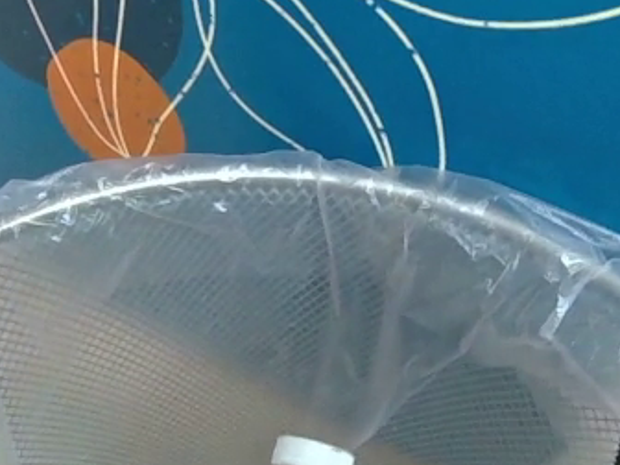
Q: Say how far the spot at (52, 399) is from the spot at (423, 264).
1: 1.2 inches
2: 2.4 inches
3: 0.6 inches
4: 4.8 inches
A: 4
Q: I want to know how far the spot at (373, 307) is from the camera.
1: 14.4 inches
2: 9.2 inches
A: 2
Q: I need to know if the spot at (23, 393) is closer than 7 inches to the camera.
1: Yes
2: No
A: 2
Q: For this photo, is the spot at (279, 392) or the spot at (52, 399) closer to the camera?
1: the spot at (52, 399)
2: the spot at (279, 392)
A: 1
